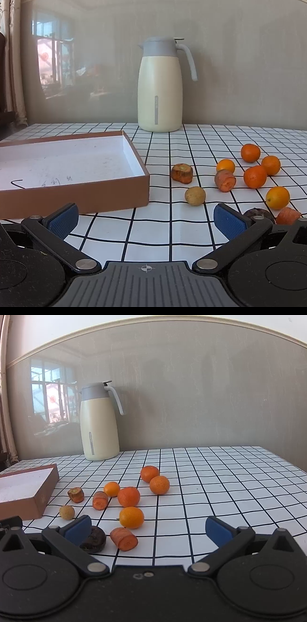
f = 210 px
The nearer to the camera, of the grey lid near [160, 48] and the brown stub near [182, 173], is the brown stub.
The nearer to the camera, of pixel [111, 45] and the small tan fruit near [195, 195], is the small tan fruit near [195, 195].
The nearer to the camera, of pixel [32, 82] and pixel [179, 186], is pixel [179, 186].
Relative to the camera, pixel [36, 27] sits at a depth of 24 inches.
The estimated depth of pixel [180, 81] from the camera is 22 inches.
In this image, the depth of pixel [126, 4] is roughly 22 inches.
By my estimate, pixel [227, 80] is 25 inches from the camera.
